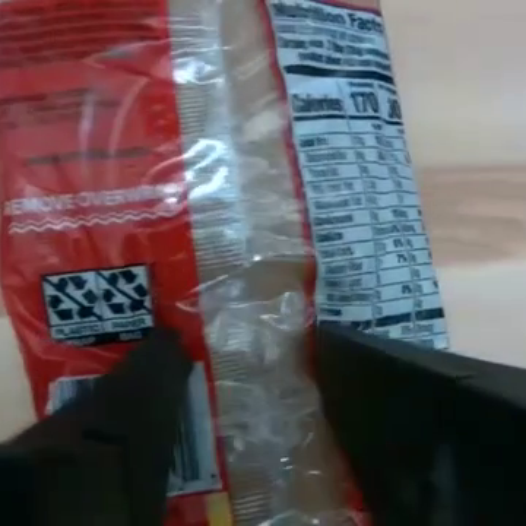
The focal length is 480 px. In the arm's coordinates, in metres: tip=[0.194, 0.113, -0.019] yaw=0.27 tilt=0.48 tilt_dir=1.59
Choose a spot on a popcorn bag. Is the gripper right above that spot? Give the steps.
Popcorn bag: at (206, 187)
Going straight down, the gripper lands at: (246, 349)
Offset right in the image ≈ -0.013 m
Offset up in the image ≈ 0.032 m
Image right, in the arm's axes = (cos(yaw), sin(yaw)) = (cos(0.27), sin(0.27)) = (0.964, 0.267)
Image up, in the arm's axes = (-sin(yaw), cos(yaw)) = (-0.267, 0.964)
Move = offset right × image right + offset up × image up = -0.013 × (0.964, 0.267) + 0.032 × (-0.267, 0.964) = (-0.021, 0.027) m
Target = tip + move = (0.194, 0.113) + (-0.021, 0.027) = (0.173, 0.140) m
Distance to move = √((-0.021)² + 0.027²) = 0.034 m
Lined up (within 0.02 m)? 0.034 ≥ 0.02, so no
